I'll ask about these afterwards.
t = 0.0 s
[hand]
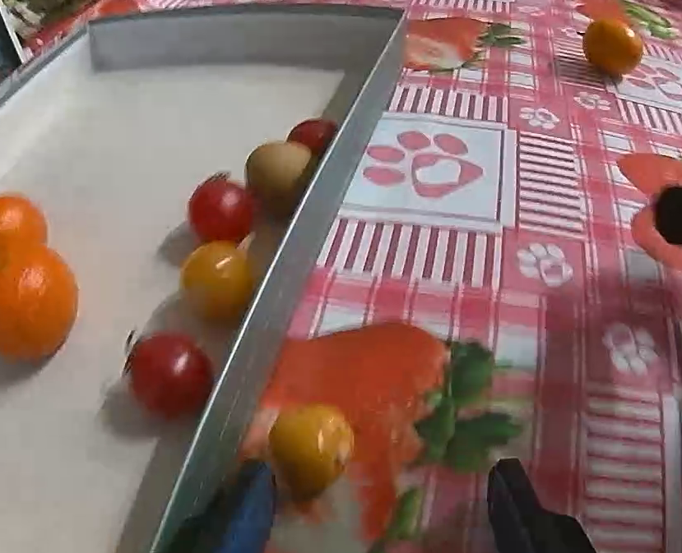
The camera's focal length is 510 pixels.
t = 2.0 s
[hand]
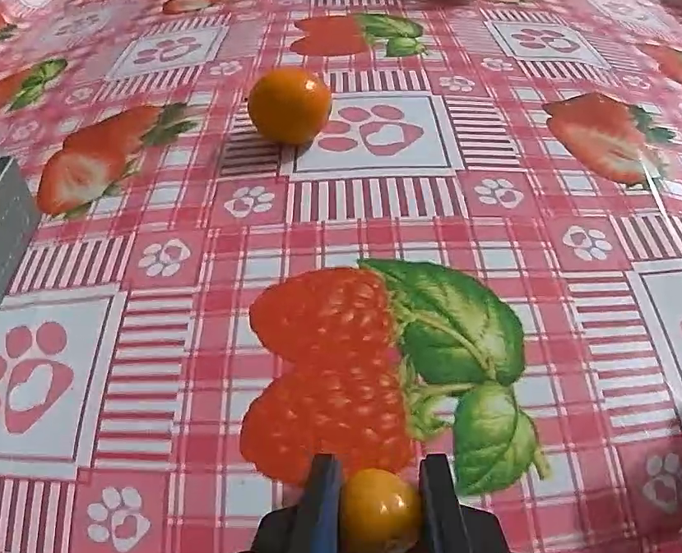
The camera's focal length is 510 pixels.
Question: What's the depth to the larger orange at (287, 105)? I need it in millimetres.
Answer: 202 millimetres.

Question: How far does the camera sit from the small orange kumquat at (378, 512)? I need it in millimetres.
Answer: 102 millimetres.

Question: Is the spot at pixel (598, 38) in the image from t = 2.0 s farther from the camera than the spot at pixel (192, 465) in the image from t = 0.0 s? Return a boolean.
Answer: True

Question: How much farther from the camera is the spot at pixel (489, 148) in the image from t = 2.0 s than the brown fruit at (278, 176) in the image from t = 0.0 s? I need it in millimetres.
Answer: 46 millimetres.

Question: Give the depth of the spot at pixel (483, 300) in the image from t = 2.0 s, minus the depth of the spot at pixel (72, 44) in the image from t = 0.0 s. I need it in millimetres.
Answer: -109 millimetres.

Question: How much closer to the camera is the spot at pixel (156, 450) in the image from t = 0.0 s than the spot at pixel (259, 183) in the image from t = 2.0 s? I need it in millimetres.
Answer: 74 millimetres.

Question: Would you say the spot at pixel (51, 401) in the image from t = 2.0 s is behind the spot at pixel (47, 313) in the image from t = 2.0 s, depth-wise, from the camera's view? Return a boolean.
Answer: False

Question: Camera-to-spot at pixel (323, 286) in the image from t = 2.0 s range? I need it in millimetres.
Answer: 167 millimetres.

